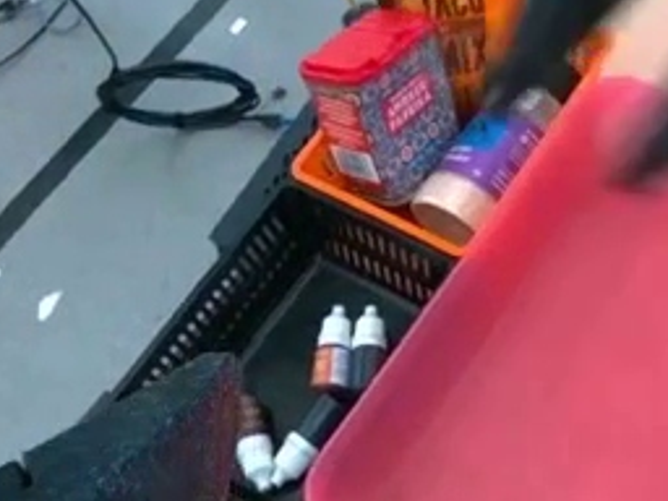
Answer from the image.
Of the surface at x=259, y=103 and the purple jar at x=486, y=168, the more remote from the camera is the surface at x=259, y=103.
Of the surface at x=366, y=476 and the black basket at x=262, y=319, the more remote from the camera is the black basket at x=262, y=319.
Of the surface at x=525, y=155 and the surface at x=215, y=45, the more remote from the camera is the surface at x=215, y=45.
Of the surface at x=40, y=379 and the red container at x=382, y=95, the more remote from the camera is the surface at x=40, y=379.
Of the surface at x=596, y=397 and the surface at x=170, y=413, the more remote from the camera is the surface at x=596, y=397.
